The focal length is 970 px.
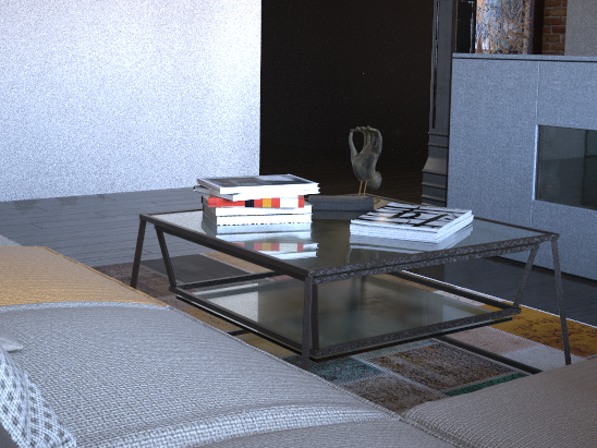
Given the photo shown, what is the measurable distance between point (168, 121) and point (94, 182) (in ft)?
1.89

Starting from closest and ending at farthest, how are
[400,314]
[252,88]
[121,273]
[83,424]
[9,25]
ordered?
1. [83,424]
2. [400,314]
3. [121,273]
4. [9,25]
5. [252,88]

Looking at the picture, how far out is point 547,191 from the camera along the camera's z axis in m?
3.75

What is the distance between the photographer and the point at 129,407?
1181mm

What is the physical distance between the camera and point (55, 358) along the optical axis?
1.32m

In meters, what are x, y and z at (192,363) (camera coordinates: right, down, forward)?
(-0.15, 0.19, 1.36)

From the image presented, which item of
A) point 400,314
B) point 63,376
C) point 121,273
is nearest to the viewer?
point 63,376

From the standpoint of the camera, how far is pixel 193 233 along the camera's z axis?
2.31 metres

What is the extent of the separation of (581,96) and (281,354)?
163 cm

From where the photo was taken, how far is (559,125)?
3647mm

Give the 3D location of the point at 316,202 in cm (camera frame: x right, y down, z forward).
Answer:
(5, -6, 265)

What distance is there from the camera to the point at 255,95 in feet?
19.8

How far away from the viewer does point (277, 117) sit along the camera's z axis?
340 inches

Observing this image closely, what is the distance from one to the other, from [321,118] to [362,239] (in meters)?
5.89

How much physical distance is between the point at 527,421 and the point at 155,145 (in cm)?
466

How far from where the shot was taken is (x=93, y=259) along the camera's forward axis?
3.87 meters

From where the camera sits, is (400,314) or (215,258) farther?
(215,258)

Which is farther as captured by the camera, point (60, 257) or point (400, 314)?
point (400, 314)

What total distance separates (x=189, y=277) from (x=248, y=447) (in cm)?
249

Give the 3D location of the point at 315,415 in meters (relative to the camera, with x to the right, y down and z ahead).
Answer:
(0.02, 0.24, 1.24)

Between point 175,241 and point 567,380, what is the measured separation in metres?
3.01

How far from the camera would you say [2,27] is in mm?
5092
